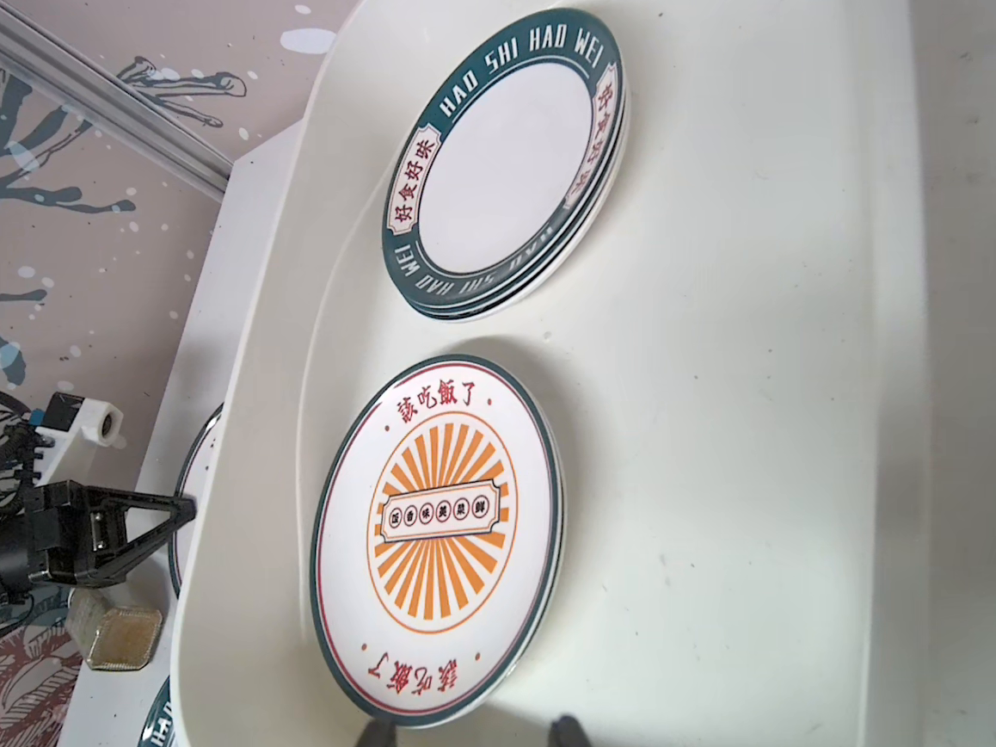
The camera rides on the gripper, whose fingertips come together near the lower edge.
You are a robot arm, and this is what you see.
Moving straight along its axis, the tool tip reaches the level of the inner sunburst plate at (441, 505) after 19.9 centimeters.
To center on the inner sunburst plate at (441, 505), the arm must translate left.
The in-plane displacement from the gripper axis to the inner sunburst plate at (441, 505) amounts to 1.7 centimeters to the left and 9.4 centimeters down.
